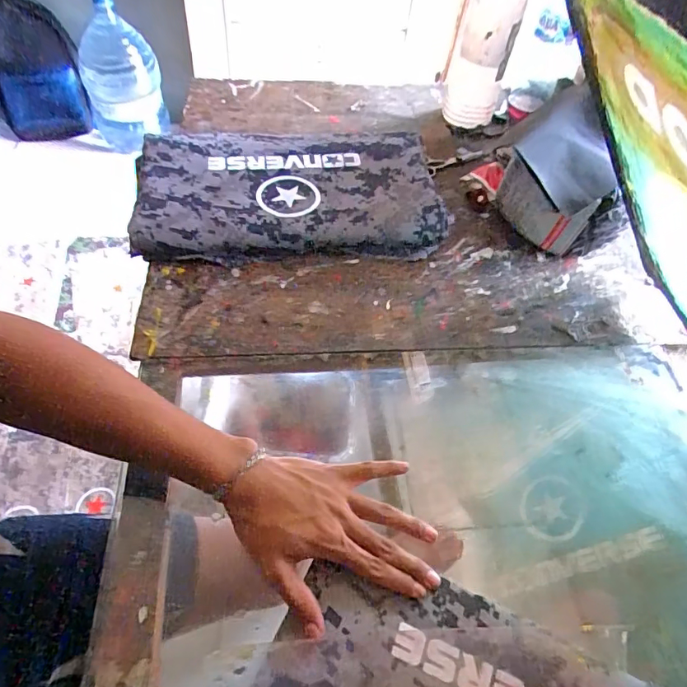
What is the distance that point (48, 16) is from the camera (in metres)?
1.398

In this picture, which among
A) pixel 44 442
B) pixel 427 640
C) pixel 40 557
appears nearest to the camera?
pixel 427 640

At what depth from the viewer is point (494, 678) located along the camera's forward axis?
1.158ft

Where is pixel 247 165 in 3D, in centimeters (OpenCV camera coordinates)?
(-12.3, -22.8, 62.0)

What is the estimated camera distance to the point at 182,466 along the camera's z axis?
37.4cm

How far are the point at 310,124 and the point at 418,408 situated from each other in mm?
662

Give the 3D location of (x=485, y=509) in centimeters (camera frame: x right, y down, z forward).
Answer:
(30.2, 35.3, 104.6)

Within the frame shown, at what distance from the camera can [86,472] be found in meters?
1.031

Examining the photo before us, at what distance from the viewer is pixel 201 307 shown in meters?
0.535

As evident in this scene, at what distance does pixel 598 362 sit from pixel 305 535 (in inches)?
14.79

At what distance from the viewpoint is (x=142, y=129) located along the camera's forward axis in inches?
64.31

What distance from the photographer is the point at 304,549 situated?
36.5 centimetres

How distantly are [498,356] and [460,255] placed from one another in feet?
0.496

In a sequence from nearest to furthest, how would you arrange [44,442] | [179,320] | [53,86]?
1. [179,320]
2. [44,442]
3. [53,86]

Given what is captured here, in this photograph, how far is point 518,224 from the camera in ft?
2.090

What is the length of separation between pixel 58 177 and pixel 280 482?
1711mm

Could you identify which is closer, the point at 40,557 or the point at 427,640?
the point at 427,640

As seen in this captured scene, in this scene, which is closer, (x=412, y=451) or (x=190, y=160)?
(x=190, y=160)

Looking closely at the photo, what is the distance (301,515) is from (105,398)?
173mm

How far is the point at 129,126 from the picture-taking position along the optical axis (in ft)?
5.297

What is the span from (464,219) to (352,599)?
49.3 cm

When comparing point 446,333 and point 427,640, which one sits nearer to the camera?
point 427,640

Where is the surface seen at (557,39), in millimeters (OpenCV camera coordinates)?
(331, -473, 756)
